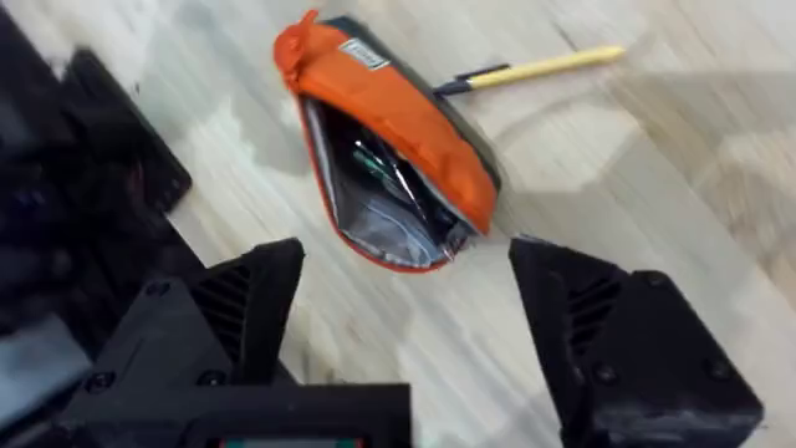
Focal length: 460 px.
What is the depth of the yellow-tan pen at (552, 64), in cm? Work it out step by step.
Real size ~ 14.3 cm
Edges: (436, 88), (625, 50)
Apparent size = sqrt((625 - 436)**2 + (88 - 50)**2) = 193 px
Depth = focal length * real size / apparent size = 460 * 14.3 / 193 = 34.1 cm
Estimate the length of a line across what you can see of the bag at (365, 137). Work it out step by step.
Real size ~ 21.4 cm
Edges: (275, 41), (463, 243)
Apparent size = sqrt((463 - 275)**2 + (243 - 41)**2) = 276 px
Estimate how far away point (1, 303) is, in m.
1.40
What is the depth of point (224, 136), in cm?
48.4
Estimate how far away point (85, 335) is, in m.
2.09
